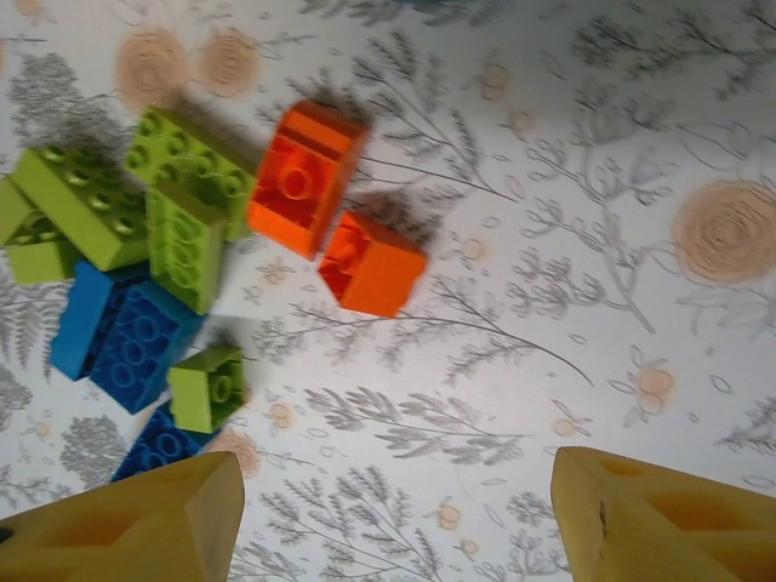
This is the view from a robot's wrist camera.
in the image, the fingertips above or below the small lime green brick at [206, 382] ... below
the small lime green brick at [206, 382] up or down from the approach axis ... down
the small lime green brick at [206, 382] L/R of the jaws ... left
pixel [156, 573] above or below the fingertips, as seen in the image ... below
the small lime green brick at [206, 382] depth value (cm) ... 21.6
